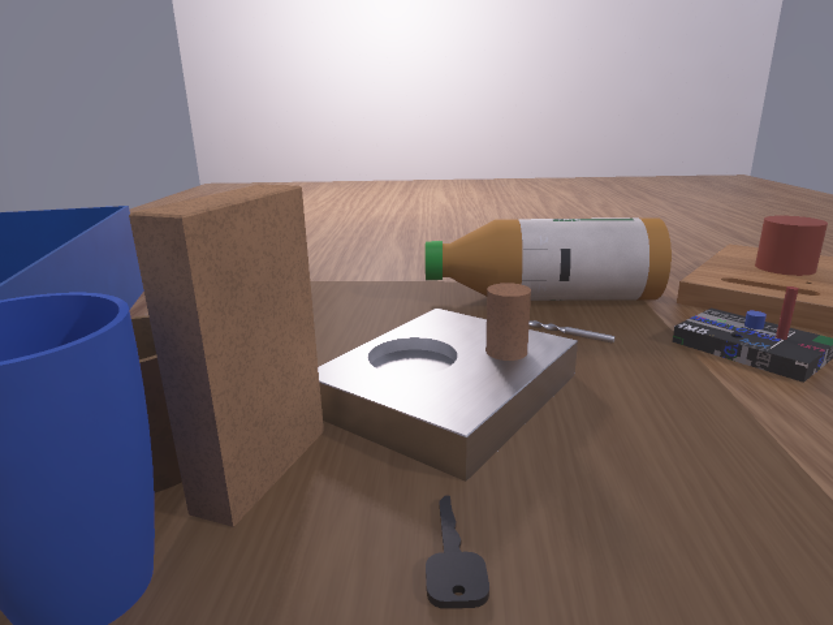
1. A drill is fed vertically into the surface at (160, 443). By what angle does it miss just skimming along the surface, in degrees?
approximately 2 deg
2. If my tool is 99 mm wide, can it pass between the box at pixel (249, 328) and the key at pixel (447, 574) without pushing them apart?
nope
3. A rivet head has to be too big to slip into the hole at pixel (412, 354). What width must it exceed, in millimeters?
approximately 47 mm
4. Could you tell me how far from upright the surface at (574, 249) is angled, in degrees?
approximately 29 deg
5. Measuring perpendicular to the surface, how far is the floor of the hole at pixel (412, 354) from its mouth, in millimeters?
approximately 8 mm
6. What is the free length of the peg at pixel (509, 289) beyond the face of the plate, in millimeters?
approximately 34 mm
